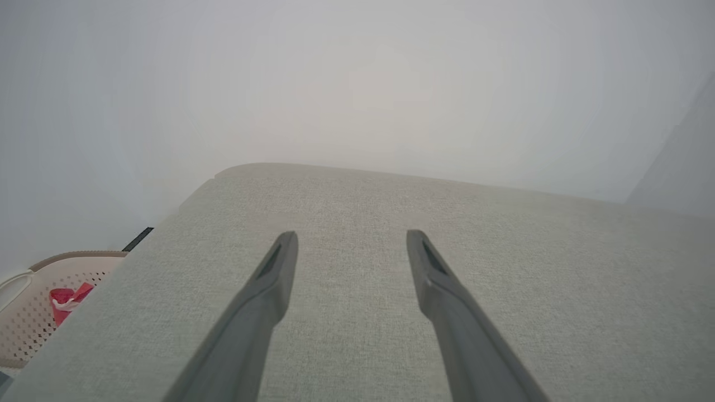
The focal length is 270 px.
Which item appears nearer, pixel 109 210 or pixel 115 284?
pixel 115 284

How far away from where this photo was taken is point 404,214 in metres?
0.377

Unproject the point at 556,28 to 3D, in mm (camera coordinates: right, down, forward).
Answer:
(388, -319, 509)

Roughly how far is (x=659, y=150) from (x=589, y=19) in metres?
0.428

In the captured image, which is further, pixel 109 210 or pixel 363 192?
pixel 109 210

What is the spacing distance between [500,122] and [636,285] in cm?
43.3

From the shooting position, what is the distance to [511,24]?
0.511 meters

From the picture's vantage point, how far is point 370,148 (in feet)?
2.174

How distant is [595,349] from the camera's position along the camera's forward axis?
22.7 centimetres

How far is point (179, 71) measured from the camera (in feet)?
1.919

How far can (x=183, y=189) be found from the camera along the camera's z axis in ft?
2.463

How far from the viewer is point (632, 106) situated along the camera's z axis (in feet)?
1.978

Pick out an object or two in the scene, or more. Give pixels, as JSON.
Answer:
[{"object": "beige perforated laundry basket", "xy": [33, 301]}]

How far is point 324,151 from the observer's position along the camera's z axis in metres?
0.670

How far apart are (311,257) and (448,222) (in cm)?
18.8

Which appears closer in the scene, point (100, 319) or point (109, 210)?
point (100, 319)

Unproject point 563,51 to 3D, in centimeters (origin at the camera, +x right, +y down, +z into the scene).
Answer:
(42.1, -28.8, 53.7)

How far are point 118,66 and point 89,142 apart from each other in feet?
0.625
